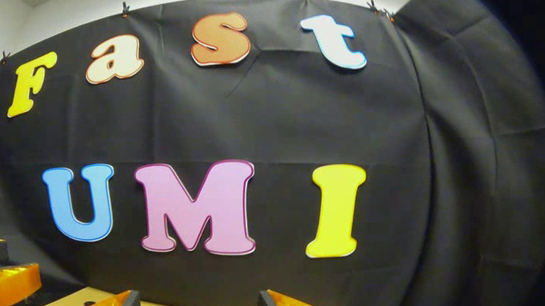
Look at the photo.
Operator: The surface at x=117, y=111 to the surface at x=230, y=140, how far? Reply in plain English.
Robot: The vector from the surface at x=117, y=111 to the surface at x=230, y=140 has a length of 0.383 meters.
Operator: The surface at x=266, y=287 is how far from the camera? Reply in plain English.
Robot: From where the picture was taken, the surface at x=266, y=287 is about 0.638 meters away.
Operator: Find out if the surface at x=230, y=140 is farther than 0.4 meters from the camera
Answer yes or no.
Robot: Yes.
Operator: Depth reading at the surface at x=360, y=123? Reply in plain English.
Robot: As far as I can tell, the surface at x=360, y=123 is 0.686 meters from the camera.
Operator: how far between the surface at x=266, y=287 and the surface at x=360, y=123
Reply in plain English.
Robot: The estimated distance from the surface at x=360, y=123 to the surface at x=266, y=287 is 0.616 meters.
Operator: What's the distance to the surface at x=184, y=77 from the camera position? Reply in plain English.
Robot: The surface at x=184, y=77 lies at roughly 0.676 meters from the camera.
